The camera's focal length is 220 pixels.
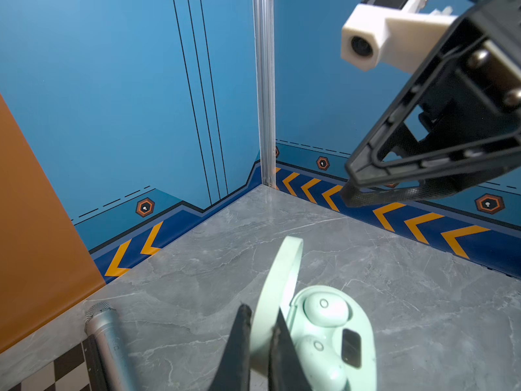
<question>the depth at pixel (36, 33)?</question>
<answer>32.6cm</answer>
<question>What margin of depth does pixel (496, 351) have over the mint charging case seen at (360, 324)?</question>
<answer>24.1cm</answer>
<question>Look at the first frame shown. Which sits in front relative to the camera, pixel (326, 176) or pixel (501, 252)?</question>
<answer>pixel (501, 252)</answer>
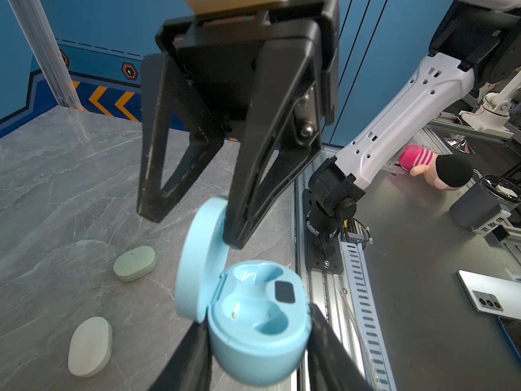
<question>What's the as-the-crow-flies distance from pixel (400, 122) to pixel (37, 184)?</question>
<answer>67.3cm</answer>
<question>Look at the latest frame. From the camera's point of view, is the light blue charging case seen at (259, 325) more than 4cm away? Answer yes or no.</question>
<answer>yes</answer>
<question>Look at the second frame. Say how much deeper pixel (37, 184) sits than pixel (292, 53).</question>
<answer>35.8cm</answer>
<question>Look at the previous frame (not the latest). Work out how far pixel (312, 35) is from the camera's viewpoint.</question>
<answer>57.8cm</answer>
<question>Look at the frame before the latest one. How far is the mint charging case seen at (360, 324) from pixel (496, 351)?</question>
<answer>43.6cm</answer>
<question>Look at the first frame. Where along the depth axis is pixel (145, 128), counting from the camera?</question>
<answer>48.8cm</answer>
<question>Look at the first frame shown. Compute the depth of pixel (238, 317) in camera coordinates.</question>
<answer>8.4cm</answer>
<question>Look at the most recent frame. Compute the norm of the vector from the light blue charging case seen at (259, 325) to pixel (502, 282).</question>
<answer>62.8cm</answer>
